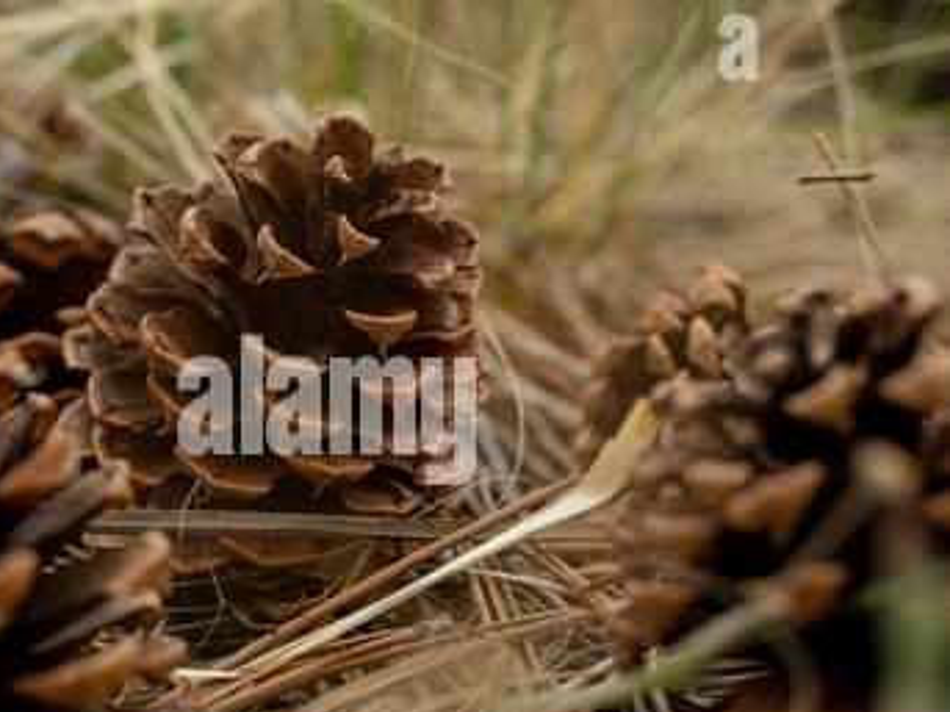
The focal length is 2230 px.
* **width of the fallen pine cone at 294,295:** 0.067 meters
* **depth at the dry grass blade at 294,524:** 0.411 meters
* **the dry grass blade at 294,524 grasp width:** 0.004 meters
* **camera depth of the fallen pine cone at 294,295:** 0.413 meters
